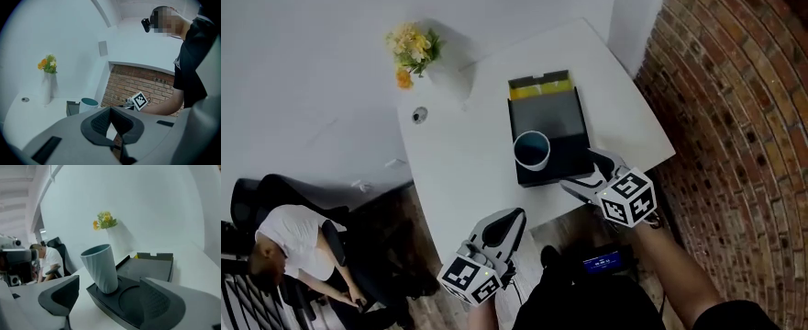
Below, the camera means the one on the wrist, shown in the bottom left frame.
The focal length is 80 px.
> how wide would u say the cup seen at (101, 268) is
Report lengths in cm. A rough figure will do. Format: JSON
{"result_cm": 6}
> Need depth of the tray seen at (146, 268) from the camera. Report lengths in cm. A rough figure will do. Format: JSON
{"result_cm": 25}
